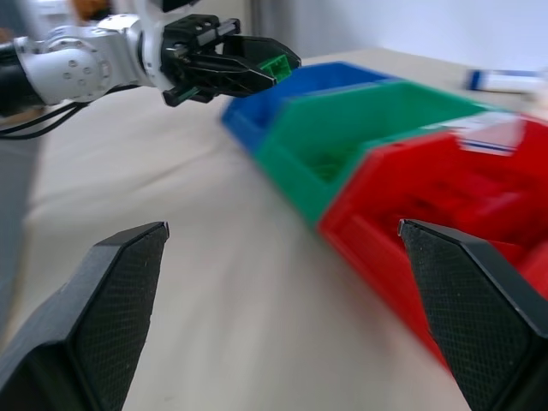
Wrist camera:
Does the surface at (x=199, y=319) fall at a range of less than 8.7 cm from the camera? -> no
the depth at the surface at (x=205, y=86) (cm)? -> 26.2 cm
The surface at (x=235, y=159) and the surface at (x=220, y=288): which one is nearer to the camera? -> the surface at (x=220, y=288)
